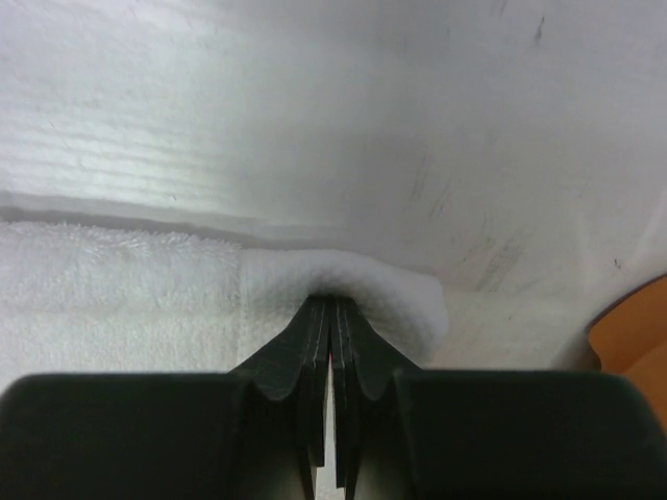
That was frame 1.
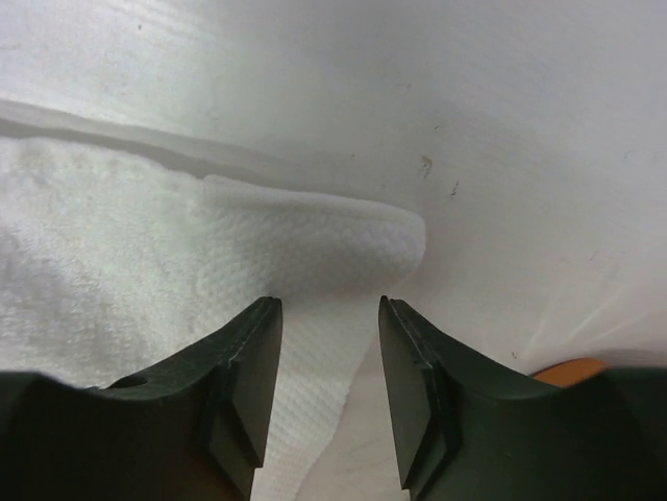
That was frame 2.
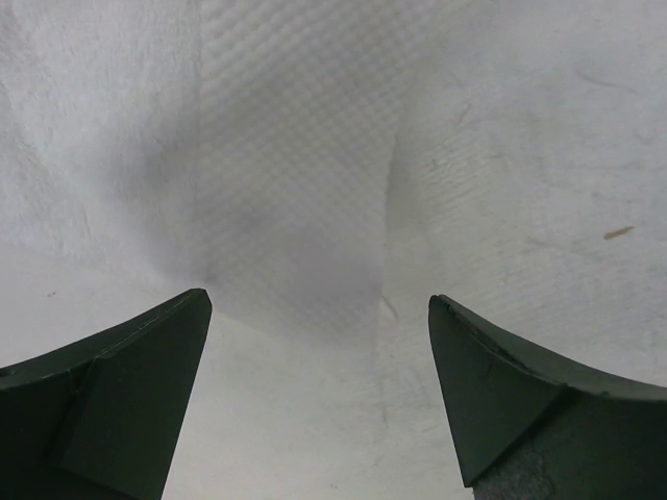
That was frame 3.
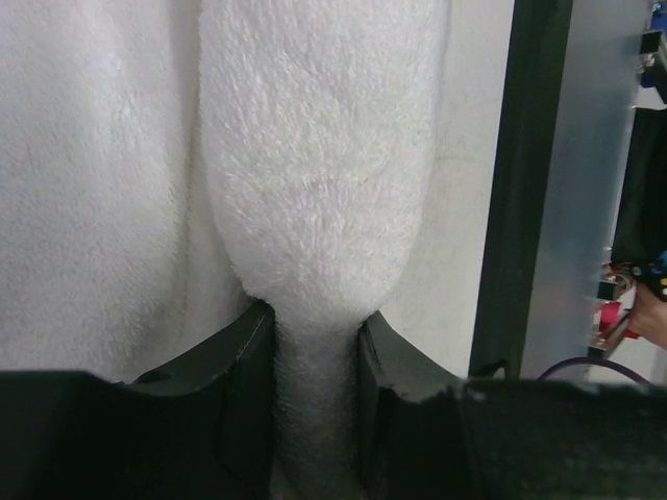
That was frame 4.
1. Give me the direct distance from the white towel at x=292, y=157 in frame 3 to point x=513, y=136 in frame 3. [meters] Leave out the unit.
0.09
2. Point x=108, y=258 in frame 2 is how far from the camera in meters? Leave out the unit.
0.13
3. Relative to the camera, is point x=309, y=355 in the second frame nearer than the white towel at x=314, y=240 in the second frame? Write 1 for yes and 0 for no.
0
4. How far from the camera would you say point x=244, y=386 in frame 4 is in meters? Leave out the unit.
0.08
